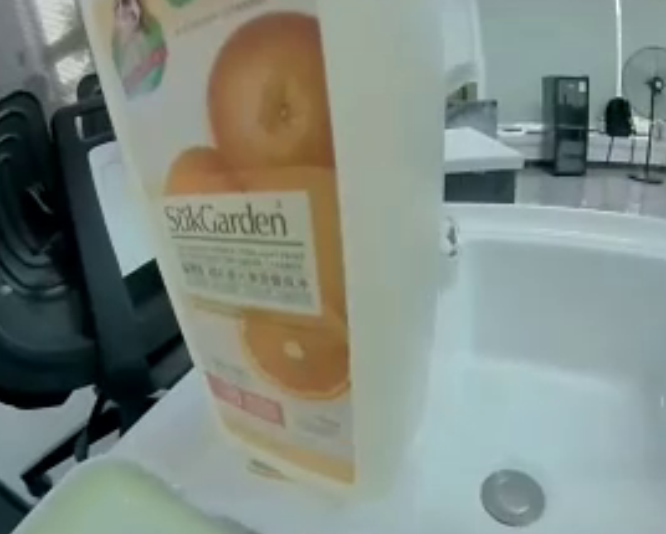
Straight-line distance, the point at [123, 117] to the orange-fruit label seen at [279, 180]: 62 mm.
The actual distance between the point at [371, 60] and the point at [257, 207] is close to 52 mm.
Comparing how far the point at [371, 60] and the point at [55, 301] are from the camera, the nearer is the point at [371, 60].
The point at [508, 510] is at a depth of 269 mm.
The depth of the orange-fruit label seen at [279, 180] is 108 mm.
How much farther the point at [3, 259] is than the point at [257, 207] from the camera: 266 mm.
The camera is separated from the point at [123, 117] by 118 mm.
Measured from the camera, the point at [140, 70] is 111 mm away.
